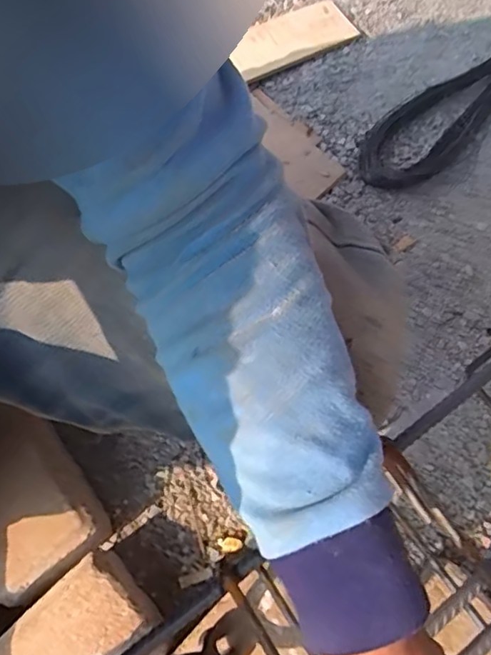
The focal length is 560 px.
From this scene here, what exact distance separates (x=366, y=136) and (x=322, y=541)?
1.902 ft

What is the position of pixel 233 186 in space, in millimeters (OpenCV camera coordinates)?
(-5, -60, 233)

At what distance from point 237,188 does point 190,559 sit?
42.4 centimetres

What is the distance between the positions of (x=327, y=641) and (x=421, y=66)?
0.732 metres

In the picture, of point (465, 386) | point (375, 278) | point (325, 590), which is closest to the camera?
point (325, 590)

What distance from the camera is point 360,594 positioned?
0.719 ft

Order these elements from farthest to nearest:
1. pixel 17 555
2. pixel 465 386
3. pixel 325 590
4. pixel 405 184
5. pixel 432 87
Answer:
pixel 432 87
pixel 405 184
pixel 17 555
pixel 465 386
pixel 325 590

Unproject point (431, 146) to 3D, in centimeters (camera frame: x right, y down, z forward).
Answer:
(23.7, -23.1, 68.2)

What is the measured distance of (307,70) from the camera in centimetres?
73.7

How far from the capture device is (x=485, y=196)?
66.9 centimetres

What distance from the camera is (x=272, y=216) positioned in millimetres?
238

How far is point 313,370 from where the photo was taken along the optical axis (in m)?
0.238

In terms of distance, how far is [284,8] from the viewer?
776 mm

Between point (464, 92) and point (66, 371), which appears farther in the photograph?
point (464, 92)

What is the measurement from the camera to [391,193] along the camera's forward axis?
659mm

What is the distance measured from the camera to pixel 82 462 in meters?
0.586

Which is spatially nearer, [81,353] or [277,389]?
[277,389]

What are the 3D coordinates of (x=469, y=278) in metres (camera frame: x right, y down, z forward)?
(0.256, -0.056, 0.624)

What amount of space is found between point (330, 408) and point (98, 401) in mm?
172

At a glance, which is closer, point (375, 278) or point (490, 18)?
point (375, 278)

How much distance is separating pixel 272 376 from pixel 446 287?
0.447 metres

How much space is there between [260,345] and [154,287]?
0.059 meters

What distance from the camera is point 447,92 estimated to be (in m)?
0.696
